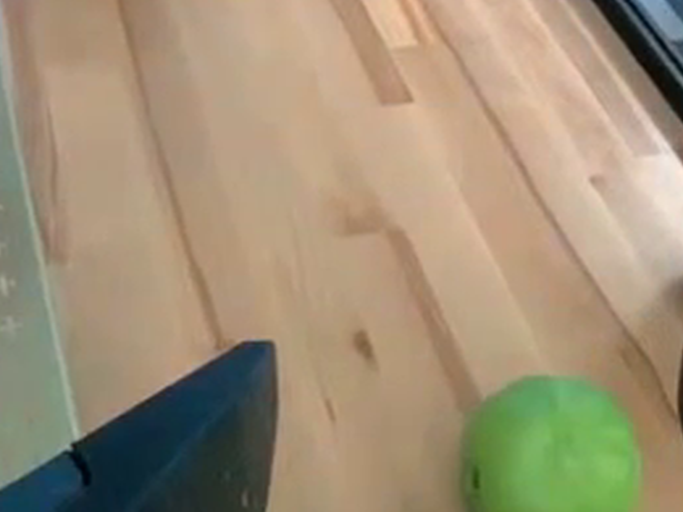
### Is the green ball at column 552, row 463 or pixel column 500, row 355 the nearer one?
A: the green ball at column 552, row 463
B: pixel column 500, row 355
A

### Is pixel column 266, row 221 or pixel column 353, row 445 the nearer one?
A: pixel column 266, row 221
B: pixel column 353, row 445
B

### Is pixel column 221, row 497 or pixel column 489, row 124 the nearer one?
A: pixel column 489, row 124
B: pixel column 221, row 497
B

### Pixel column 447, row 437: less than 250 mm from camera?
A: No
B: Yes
A

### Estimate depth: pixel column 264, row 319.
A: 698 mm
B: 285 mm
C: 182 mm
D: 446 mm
D

